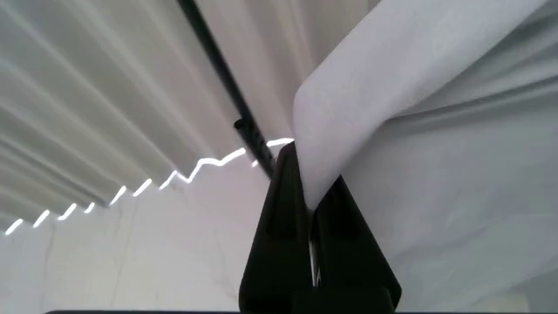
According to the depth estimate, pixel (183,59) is 40.0 inches from the camera.
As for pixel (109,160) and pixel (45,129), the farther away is pixel (109,160).
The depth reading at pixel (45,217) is 63.0 inches.
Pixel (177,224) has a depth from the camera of 51.6 inches.
